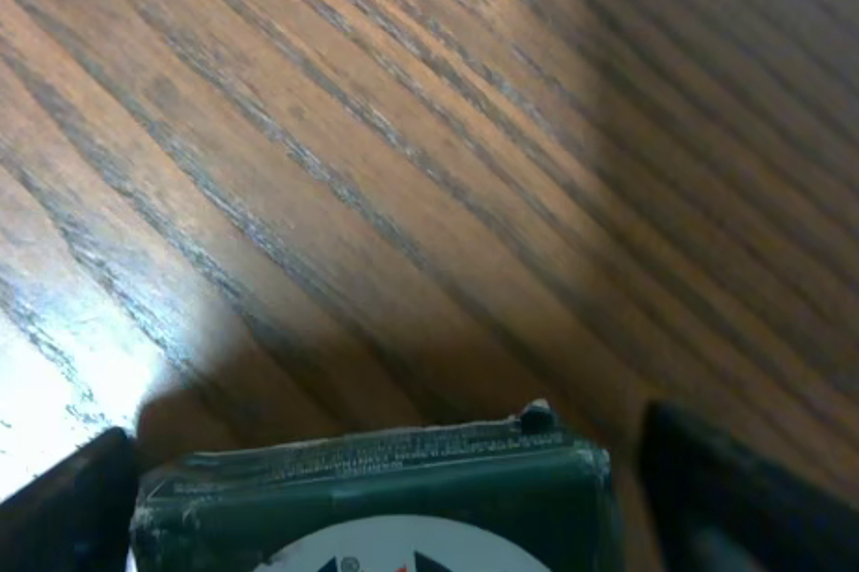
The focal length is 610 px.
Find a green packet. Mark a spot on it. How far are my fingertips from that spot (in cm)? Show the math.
Where the fingertips would meet: at (365, 467), depth ≈ 9.5 cm
Green packet: at (470, 502), depth ≈ 7.3 cm
Ahead = object depth − fingertip depth = 7.3 − 9.5 = -2.2 cm
Right of the fingertips ≈ 1.3 cm
Down from the fingertips ≈ -0.4 cm
Distance = √(ahead² + right² + down²) = √((-2.2)² + 1.3² + (-0.4)²) = 2.6 cm
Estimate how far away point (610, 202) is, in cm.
10.1
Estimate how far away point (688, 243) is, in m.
0.10
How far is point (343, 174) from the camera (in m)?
0.10
